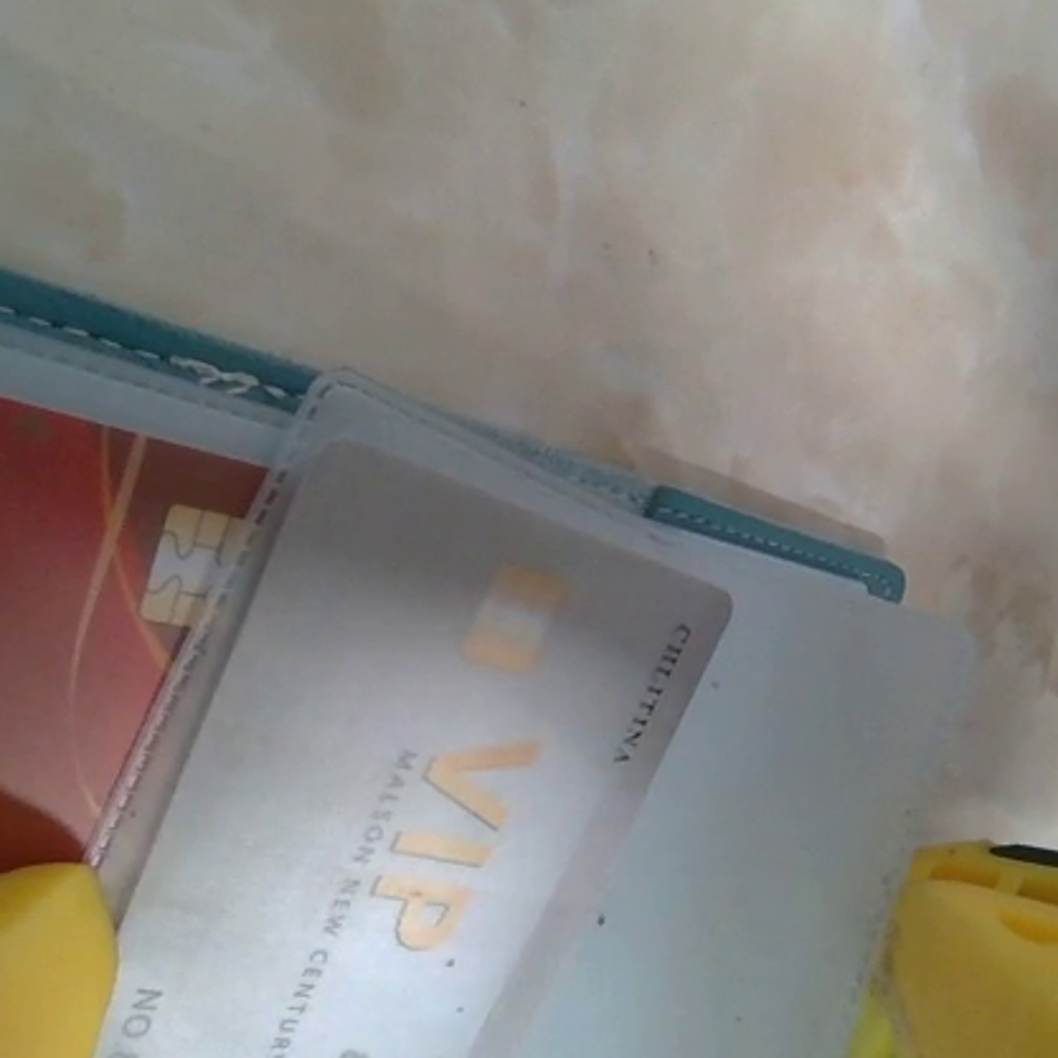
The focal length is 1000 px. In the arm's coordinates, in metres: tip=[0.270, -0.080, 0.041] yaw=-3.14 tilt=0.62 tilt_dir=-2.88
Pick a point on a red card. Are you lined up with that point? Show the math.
Red card: at (39, 551)
Spot straight below the gripper: (399, 832)
Error right in the picture ≈ -0.031 m
Error up in the picture ≈ 0.035 m
Picture right, in the arm's axes = (cos(yaw), sin(yaw)) = (cos(-3.14), sin(-3.14)) = (-1.000, -0.002)
Picture up, in the arm's axes = (-sin(yaw), cos(yaw)) = (0.002, -1.000)
Move = error right × picture right + error up × picture up = -0.031 × (-1.000, -0.002) + 0.035 × (0.002, -1.000) = (0.031, -0.035) m
Goal = tip + move = (0.270, -0.080) + (0.031, -0.035) = (0.301, -0.115) m
Distance to move = √(0.031² + (-0.035)²) = 0.047 m
Lined up (within 0.02 m)? 0.047 ≥ 0.02, so no
